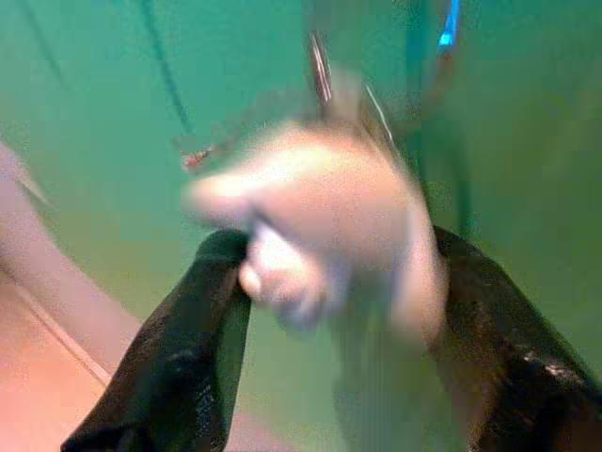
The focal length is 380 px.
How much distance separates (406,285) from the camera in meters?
0.08

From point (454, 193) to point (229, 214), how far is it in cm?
5.0

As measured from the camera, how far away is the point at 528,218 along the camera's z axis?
3.32 inches

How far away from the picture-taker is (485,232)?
0.09m

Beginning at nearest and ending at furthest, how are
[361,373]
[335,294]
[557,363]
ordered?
1. [557,363]
2. [335,294]
3. [361,373]

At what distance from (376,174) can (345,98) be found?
0.02 m

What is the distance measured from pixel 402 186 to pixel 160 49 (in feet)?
0.30

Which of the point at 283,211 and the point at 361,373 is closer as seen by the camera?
the point at 283,211

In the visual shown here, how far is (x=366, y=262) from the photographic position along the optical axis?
0.08m

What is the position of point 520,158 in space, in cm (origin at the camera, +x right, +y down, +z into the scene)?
(4.6, -1.3, 7.9)

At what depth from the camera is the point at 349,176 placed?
0.07 meters

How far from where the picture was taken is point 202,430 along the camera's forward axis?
0.07 meters

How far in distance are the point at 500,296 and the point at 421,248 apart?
0.02 metres

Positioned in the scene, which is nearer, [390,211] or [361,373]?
[390,211]

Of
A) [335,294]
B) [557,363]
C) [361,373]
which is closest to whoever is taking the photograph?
[557,363]

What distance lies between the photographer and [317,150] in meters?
0.07

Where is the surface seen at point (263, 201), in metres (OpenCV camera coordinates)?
(-0.007, -0.004, 0.074)

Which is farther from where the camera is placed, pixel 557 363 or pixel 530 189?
pixel 530 189

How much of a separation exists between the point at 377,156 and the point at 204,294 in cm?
4.3

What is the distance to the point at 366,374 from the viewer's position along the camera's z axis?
0.433ft

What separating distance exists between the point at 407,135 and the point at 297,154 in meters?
0.03

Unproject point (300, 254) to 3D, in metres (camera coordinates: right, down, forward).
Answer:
(0.000, 0.007, 0.076)

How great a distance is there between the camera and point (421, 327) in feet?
0.26
